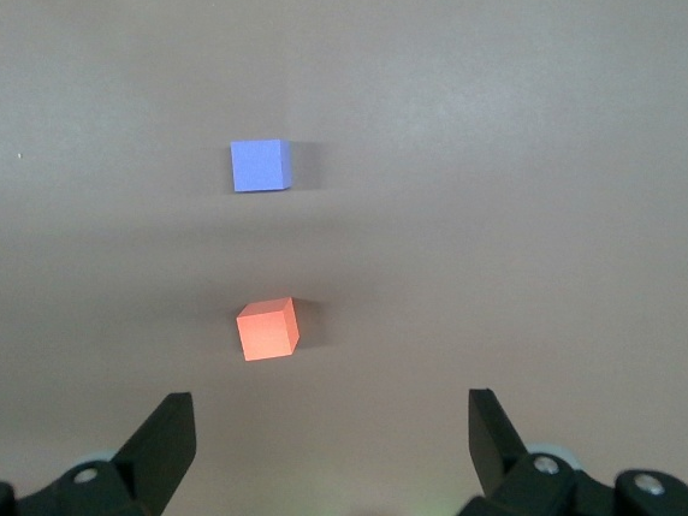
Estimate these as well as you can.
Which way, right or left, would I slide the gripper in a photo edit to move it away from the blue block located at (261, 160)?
Right.
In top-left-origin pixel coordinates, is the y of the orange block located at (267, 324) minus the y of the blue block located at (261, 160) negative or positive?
Positive.
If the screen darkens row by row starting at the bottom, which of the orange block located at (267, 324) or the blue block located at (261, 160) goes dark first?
The orange block.
